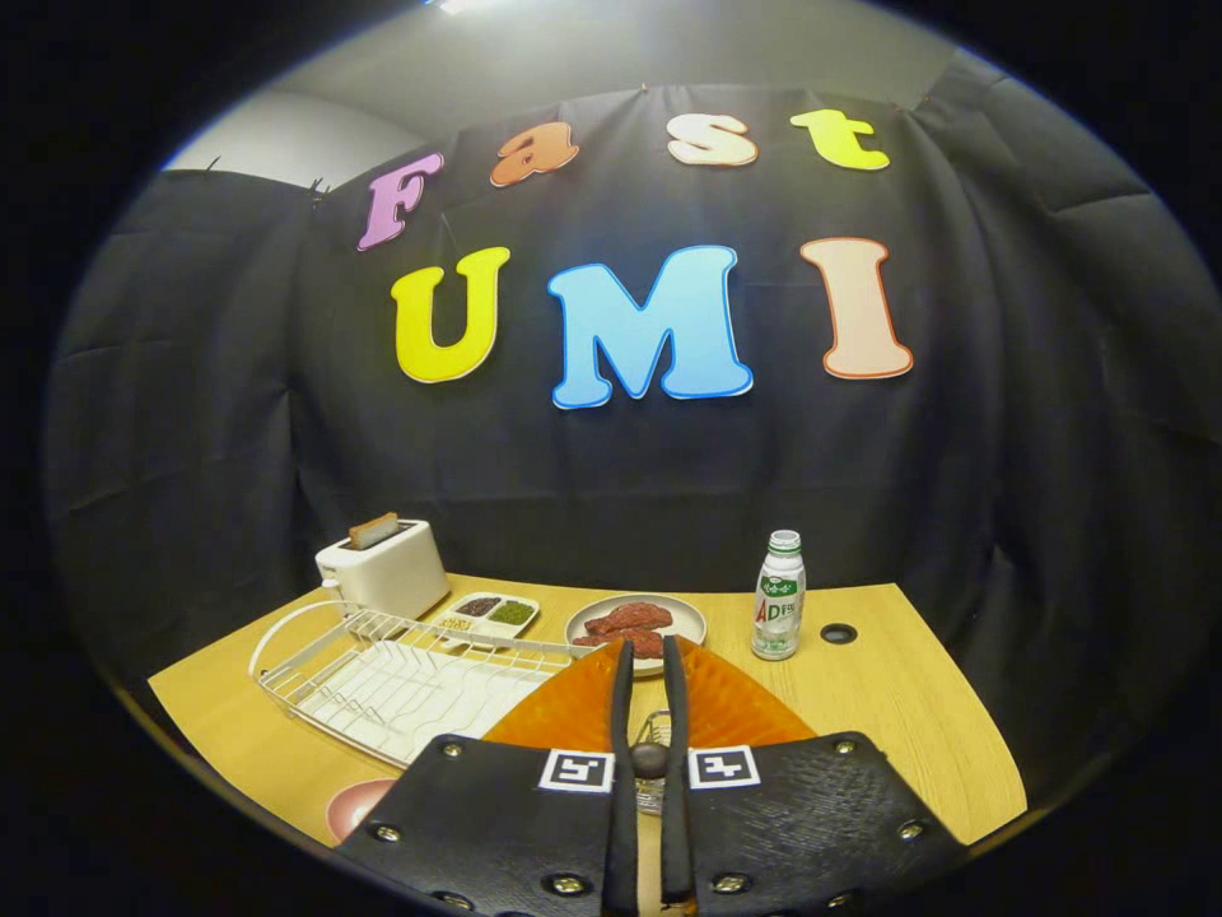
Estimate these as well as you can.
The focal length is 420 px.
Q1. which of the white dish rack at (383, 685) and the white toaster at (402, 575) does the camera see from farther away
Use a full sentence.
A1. Comparing the white toaster at (402, 575) and the white dish rack at (383, 685), the more distant object is the white toaster.

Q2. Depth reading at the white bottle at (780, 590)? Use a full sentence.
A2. From the viewpoint of this photo, the white bottle at (780, 590) is 44.3 centimetres away.

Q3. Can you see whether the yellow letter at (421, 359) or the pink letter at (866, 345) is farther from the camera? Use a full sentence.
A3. In this photo, of the yellow letter at (421, 359) and the pink letter at (866, 345), the more distant one is the yellow letter.

